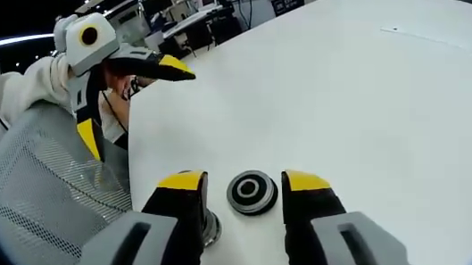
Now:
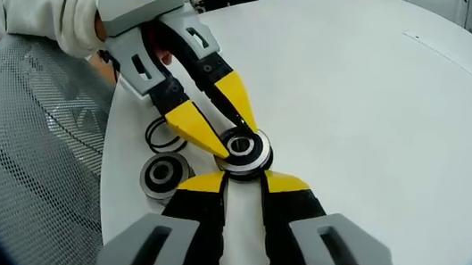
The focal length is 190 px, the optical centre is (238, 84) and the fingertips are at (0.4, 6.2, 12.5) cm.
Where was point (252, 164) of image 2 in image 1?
[260, 201]
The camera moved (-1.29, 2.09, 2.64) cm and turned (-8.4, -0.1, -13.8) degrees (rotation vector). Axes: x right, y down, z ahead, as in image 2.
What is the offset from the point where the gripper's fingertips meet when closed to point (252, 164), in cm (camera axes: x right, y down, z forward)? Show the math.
In image 1: (260, 201)
Lens distortion: too large to triangulate
Estimated depth ~ 11.6 cm
Right of the camera ~ 0.9 cm
Down from the camera ~ 5.3 cm
From the fingertips = (right, down, depth) - fingertips = (0.9, 5.3, 11.6) - (0.4, 6.2, 12.5) = (0.5, -0.9, -0.9) cm
Between the fingers? yes
